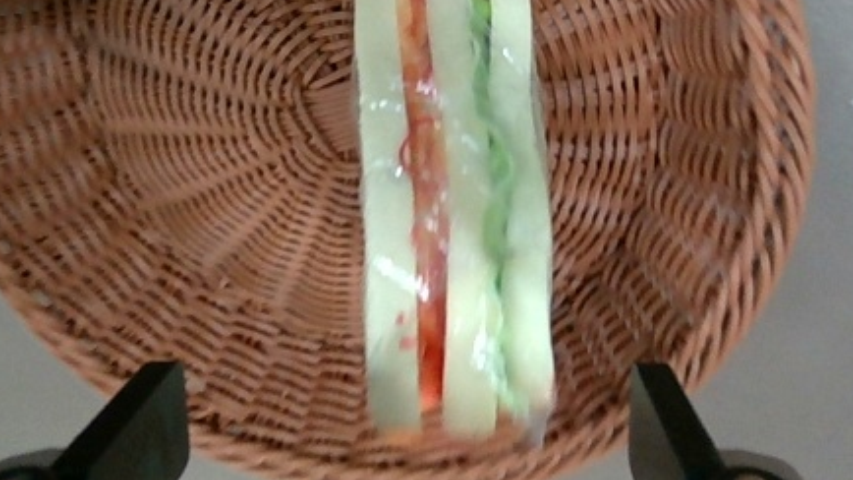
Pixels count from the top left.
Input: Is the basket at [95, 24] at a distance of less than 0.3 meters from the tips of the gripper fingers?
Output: Yes
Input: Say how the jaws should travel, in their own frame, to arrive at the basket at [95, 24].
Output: Left 0.127 meters, up 0.071 meters, forward 0.133 meters
